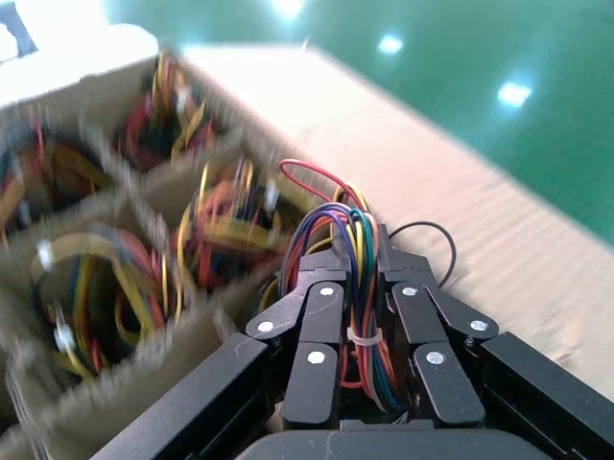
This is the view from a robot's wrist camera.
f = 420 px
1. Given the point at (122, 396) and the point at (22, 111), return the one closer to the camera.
The point at (122, 396)
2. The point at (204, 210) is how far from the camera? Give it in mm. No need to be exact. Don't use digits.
Two hundred three millimetres
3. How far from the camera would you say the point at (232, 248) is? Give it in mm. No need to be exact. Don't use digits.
Two hundred one millimetres
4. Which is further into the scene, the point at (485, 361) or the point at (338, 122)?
The point at (338, 122)
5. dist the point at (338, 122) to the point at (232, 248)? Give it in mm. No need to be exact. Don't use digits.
One hundred thirty-two millimetres
